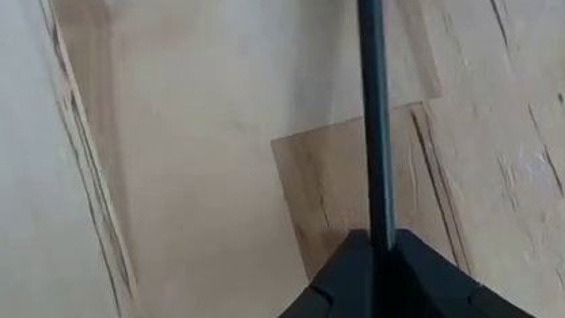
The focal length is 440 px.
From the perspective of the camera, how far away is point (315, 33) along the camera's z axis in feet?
0.33

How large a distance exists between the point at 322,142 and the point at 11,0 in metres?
0.08

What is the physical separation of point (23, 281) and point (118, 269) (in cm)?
2.5

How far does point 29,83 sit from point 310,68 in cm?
6.6

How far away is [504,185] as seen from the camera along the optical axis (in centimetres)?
9.5

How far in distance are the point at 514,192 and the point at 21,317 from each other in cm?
12.4

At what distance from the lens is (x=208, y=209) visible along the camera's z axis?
10.7cm

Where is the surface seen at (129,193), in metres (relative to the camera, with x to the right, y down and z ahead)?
(-0.036, 0.008, 0.110)

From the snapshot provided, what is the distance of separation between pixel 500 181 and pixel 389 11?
0.151ft

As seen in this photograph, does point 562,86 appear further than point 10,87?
No

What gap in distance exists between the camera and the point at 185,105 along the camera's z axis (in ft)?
0.35

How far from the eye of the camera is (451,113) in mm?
96

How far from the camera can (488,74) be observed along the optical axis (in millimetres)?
94

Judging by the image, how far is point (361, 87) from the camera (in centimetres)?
9.6

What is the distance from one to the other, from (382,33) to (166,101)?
52 mm

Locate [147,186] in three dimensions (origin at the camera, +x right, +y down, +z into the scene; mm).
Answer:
(-31, 7, 109)

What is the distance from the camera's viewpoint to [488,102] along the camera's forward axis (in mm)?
94

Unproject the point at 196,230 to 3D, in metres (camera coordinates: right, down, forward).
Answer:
(-0.020, 0.017, 0.108)

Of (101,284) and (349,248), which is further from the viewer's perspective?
(101,284)

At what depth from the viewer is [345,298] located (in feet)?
0.22
